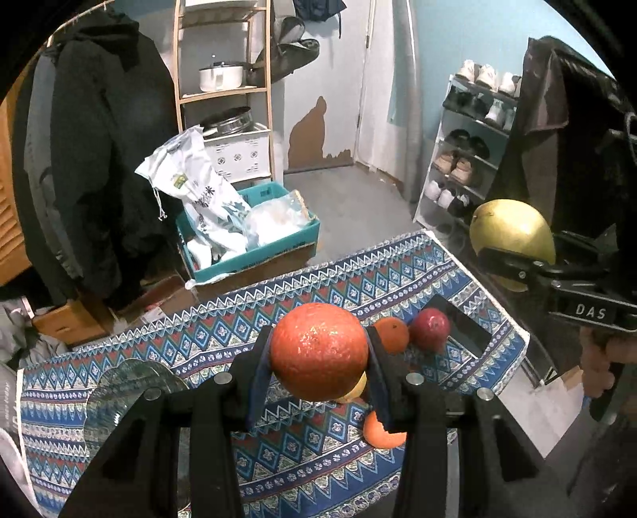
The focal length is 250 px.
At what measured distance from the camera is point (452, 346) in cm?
39.1

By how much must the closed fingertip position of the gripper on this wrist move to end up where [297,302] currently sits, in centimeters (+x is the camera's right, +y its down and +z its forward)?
(-3.5, 2.5, 30.5)

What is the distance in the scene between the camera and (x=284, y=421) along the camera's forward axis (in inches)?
11.27

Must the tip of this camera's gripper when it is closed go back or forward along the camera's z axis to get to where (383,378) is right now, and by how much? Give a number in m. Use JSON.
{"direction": "back", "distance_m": 0.052}

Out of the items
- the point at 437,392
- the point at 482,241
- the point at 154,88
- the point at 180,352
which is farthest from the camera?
the point at 154,88

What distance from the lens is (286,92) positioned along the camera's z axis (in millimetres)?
1259

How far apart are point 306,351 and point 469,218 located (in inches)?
47.61

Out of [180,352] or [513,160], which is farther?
[513,160]

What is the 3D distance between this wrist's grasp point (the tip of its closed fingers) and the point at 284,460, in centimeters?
23.9

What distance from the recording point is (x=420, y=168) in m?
1.370

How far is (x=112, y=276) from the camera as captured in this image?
17.89 inches

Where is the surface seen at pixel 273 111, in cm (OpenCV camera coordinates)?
(-19.6, -70.8, 92.1)

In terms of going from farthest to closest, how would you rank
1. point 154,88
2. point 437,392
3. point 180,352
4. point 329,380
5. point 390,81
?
1. point 390,81
2. point 154,88
3. point 180,352
4. point 329,380
5. point 437,392

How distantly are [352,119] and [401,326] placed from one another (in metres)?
1.767

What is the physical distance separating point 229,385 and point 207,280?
49.8 cm

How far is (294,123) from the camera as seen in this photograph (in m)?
1.446

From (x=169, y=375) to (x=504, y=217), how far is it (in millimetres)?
413

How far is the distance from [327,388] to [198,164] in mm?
631

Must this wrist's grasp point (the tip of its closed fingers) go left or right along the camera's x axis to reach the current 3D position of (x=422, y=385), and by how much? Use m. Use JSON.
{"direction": "right", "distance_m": 0.035}

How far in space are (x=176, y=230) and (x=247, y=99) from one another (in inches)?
25.24

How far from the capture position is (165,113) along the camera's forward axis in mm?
487

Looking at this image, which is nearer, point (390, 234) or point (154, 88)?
point (154, 88)

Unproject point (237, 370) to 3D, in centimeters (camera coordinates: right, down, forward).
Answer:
(-2.9, 3.7, 8.1)

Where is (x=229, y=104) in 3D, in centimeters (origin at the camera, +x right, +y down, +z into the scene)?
(-35.1, -66.0, 77.6)

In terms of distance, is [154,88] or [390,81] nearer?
[154,88]

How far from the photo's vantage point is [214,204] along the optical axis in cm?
55.5

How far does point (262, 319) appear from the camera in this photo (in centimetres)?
40.3
